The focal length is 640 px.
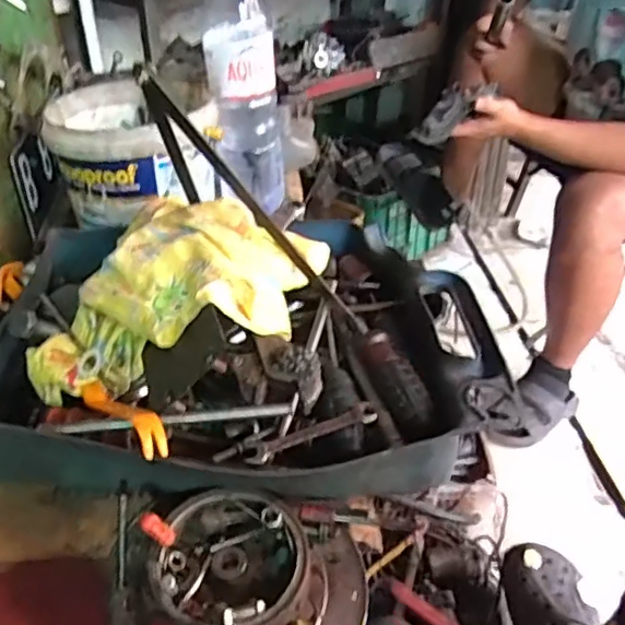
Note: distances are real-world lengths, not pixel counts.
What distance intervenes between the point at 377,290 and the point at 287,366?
19.8cm

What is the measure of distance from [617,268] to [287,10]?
1.432 meters

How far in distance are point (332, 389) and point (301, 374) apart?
4.0 cm

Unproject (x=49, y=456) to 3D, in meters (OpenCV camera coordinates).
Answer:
(-0.199, 0.109, 0.460)

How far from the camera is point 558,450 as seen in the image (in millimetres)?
1428

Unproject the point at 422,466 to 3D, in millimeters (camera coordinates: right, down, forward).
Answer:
(81, 116, 486)

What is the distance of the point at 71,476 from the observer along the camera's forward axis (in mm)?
478

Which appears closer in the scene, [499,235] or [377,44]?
[377,44]

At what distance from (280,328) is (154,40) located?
3.494 ft

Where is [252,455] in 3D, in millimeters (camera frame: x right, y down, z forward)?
(-48, 114, 503)

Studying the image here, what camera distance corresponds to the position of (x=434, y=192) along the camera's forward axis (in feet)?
5.952

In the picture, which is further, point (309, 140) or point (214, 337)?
point (309, 140)

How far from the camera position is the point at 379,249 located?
0.732 meters

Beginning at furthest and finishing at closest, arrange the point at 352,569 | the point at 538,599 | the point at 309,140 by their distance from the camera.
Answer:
the point at 309,140
the point at 538,599
the point at 352,569

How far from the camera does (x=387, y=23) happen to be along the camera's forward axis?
2163mm

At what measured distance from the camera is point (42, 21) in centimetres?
94.2

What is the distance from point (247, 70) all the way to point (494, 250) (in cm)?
163.4

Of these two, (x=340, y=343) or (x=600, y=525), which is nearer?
(x=340, y=343)

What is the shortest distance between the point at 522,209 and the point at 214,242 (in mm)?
2267

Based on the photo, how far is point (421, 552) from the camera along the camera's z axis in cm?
101.7

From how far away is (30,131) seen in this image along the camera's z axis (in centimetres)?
81.9

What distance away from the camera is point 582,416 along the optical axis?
170.0 centimetres

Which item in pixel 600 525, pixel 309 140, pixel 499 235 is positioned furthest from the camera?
pixel 499 235
